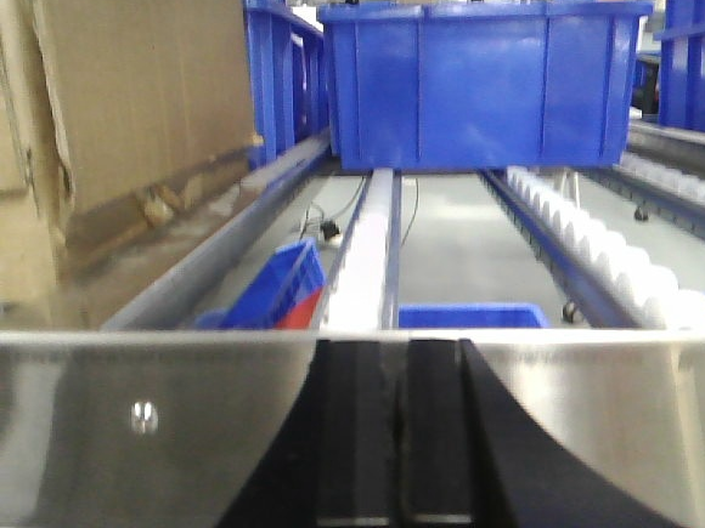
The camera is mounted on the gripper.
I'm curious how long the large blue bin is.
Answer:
33.9cm
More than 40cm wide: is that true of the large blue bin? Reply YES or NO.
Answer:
NO
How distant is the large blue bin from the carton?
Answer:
42.5cm
